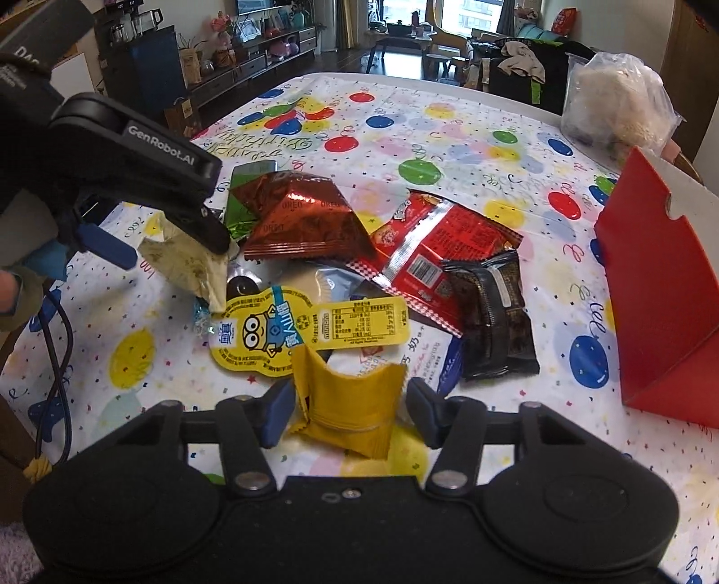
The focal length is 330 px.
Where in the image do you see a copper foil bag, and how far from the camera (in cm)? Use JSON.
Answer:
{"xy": [297, 216], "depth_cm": 19.1}

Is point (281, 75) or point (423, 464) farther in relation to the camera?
point (281, 75)

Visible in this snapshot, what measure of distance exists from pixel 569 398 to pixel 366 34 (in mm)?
3689

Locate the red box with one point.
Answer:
(661,292)

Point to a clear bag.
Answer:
(616, 99)

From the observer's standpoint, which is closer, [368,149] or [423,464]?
[423,464]

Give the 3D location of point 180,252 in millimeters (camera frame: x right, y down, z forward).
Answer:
(-106, -33, 185)

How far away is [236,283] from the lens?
8.45 inches

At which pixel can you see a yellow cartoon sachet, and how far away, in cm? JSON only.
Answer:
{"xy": [279, 335], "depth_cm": 18.9}

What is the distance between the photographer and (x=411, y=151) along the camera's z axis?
35.1 centimetres

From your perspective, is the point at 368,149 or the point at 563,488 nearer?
the point at 563,488

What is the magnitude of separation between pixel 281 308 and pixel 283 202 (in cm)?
6.3

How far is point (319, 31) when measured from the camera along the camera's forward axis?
3.243 meters

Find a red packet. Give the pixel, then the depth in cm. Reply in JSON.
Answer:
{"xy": [432, 256], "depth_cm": 21.4}

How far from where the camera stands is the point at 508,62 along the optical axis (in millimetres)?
1335

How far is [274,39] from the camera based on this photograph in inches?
103.92

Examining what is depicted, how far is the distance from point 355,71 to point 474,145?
3.357m

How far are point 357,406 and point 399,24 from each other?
358.9 cm

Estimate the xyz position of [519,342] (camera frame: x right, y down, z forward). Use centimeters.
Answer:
(9.9, 2.1, 18.2)

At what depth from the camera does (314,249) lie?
0.662 feet

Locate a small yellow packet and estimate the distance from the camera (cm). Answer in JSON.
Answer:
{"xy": [348, 407], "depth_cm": 14.8}

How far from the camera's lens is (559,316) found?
0.709ft

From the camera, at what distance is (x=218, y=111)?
217.7cm
